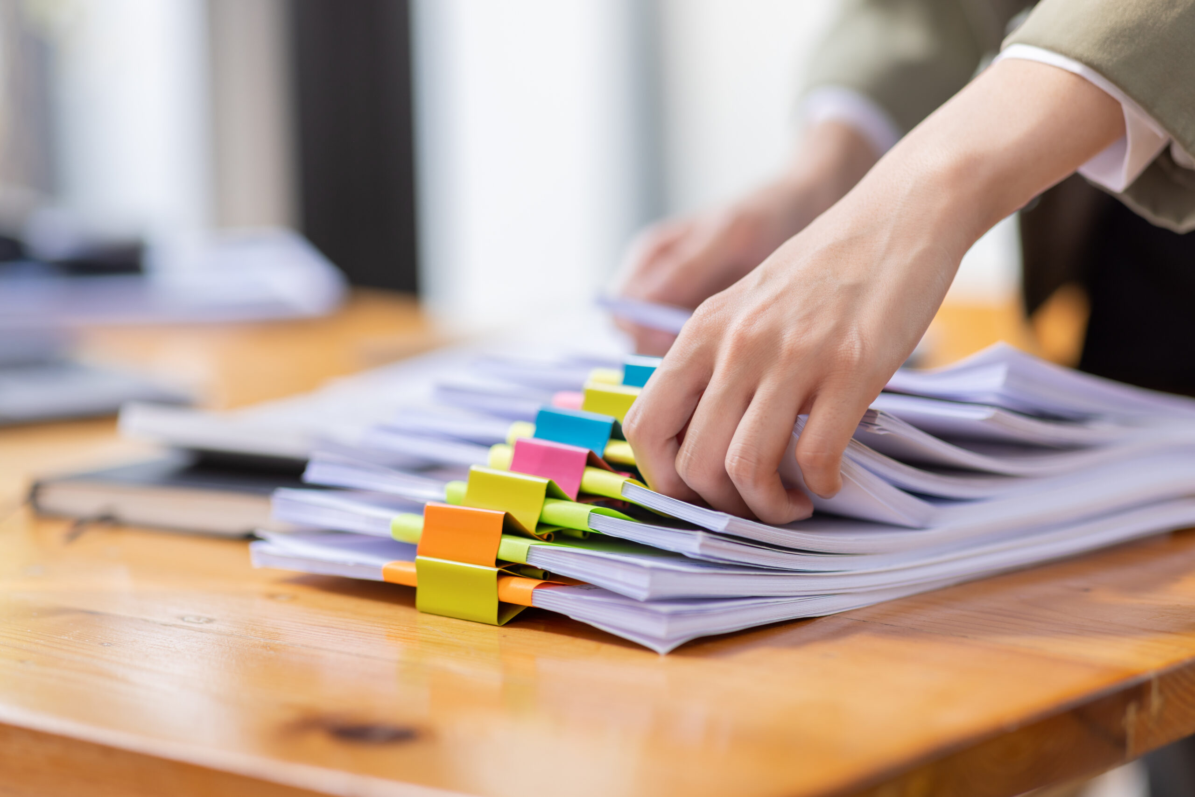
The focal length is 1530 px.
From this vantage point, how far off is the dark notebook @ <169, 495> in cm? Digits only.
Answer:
65.2
